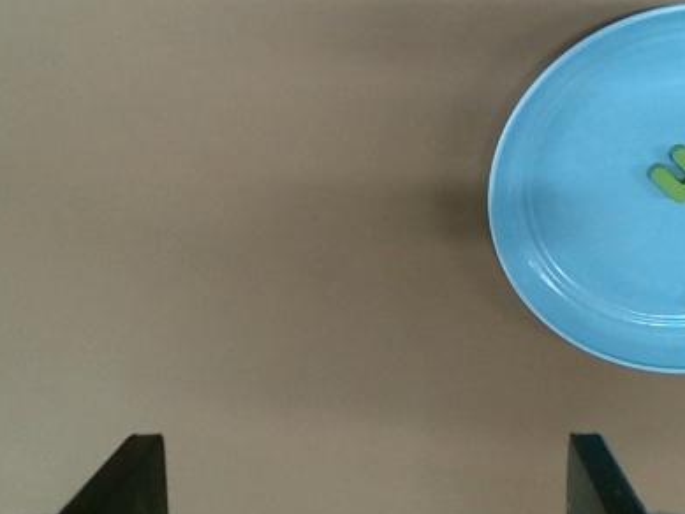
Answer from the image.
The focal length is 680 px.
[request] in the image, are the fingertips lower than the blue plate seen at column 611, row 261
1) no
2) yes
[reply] 2) yes
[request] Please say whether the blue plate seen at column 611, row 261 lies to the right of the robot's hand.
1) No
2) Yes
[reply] 2) Yes
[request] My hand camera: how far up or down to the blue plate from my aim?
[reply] Up by 0.005 m
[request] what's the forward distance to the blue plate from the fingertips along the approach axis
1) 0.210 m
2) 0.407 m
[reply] 1) 0.210 m
